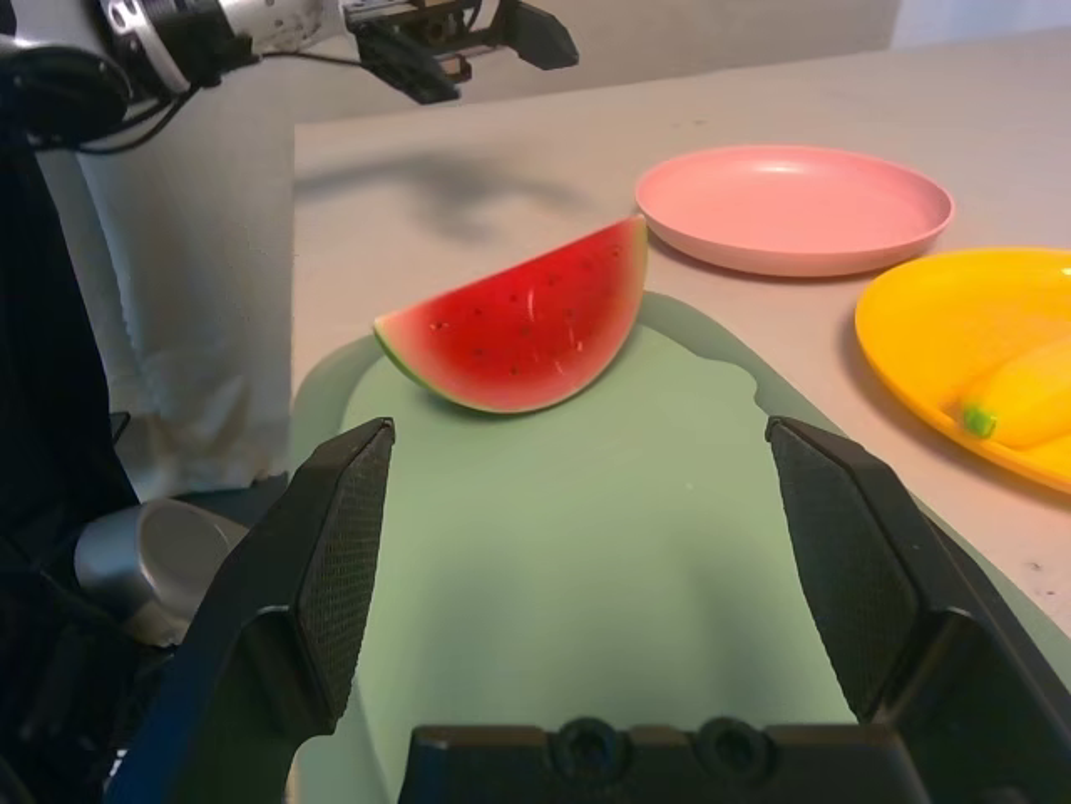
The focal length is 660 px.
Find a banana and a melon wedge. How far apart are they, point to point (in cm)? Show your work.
Banana: pixel (1016, 409), depth ≈ 22.4 cm
Melon wedge: pixel (514, 342), depth ≈ 26.4 cm
Offset across the image ≈ 17.5 cm
Depth offset = 26.4 - 22.4 = 4.0 cm
Total distance = sqrt(offset across the image^2 + depth offset^2) = sqrt(17.5^2 + 4.0^2) = 18.0 cm
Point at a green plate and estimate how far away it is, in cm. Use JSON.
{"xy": [586, 556], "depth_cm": 21.6}
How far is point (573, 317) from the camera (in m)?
0.27
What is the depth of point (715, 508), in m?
0.23
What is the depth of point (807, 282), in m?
0.35
